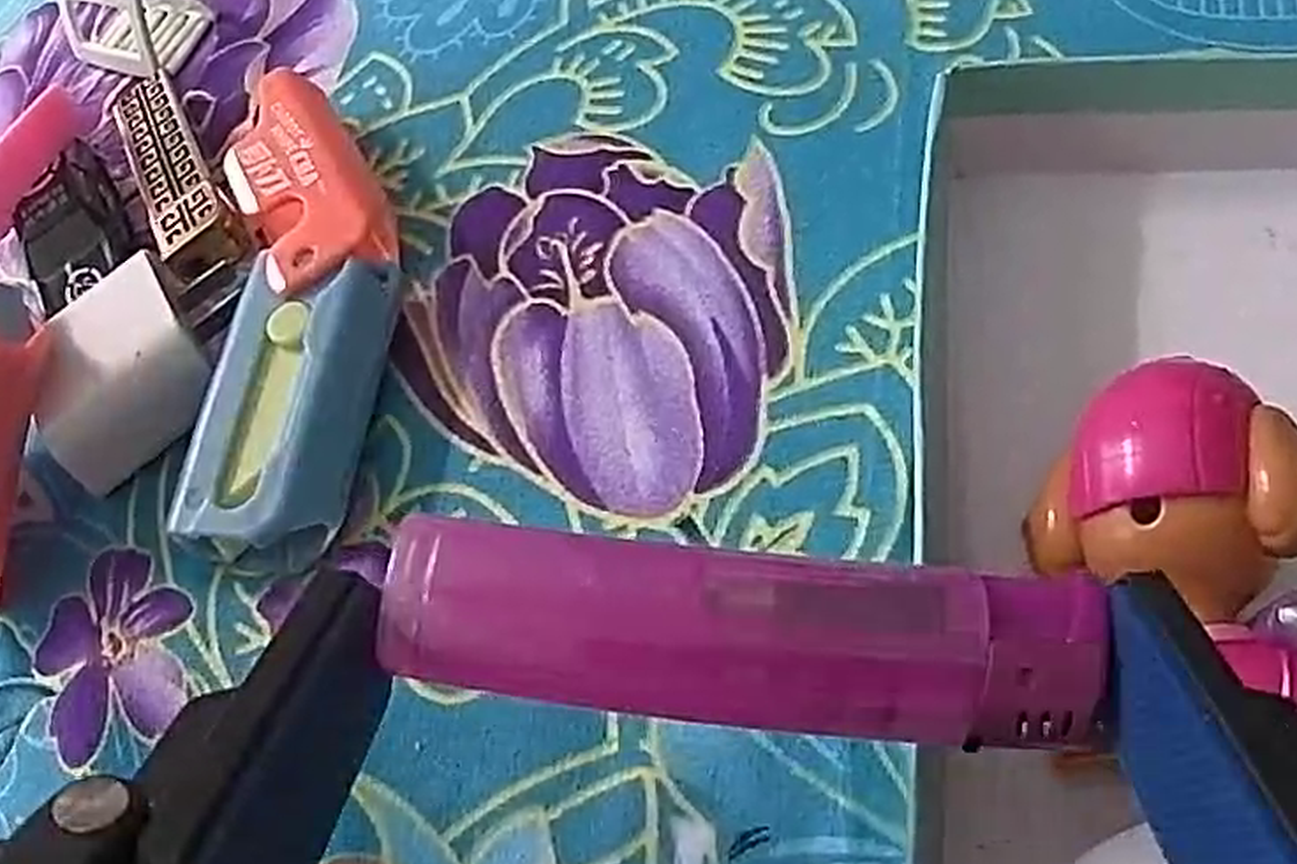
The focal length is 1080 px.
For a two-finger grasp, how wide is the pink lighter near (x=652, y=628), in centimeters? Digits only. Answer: 1.8
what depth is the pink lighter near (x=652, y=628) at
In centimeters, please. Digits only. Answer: 10.8
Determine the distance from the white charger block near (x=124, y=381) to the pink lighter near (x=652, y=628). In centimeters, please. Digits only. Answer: 16.3
